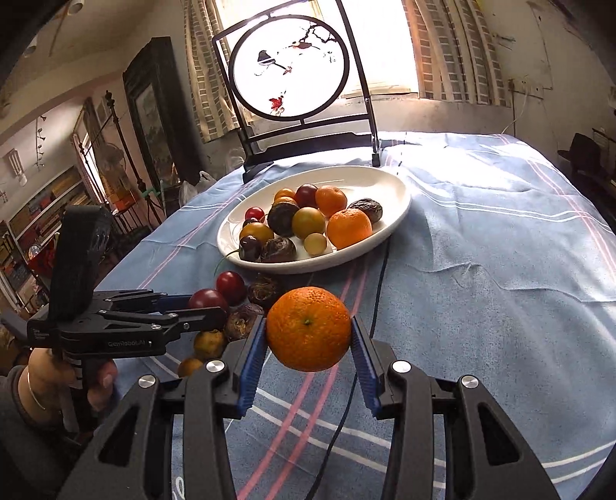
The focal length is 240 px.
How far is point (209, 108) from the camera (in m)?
1.06
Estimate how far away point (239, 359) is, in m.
0.08
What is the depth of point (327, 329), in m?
0.11
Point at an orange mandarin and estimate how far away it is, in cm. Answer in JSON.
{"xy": [308, 329], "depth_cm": 10.7}
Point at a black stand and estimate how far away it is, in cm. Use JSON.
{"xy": [291, 65], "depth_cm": 42.0}
